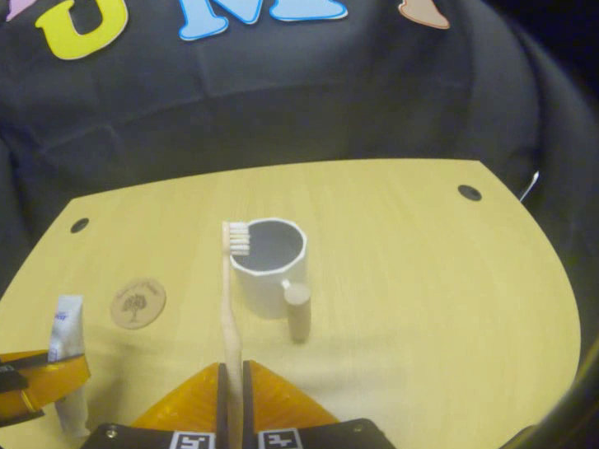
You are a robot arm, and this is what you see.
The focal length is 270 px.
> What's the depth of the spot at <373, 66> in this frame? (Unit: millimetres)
443 millimetres
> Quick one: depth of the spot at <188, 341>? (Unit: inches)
10.2 inches
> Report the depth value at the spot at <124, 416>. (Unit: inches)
6.5 inches
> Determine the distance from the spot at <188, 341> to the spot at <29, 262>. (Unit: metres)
0.479 metres
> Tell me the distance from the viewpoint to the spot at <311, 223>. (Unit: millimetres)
421 millimetres
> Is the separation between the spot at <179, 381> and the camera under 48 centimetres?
yes
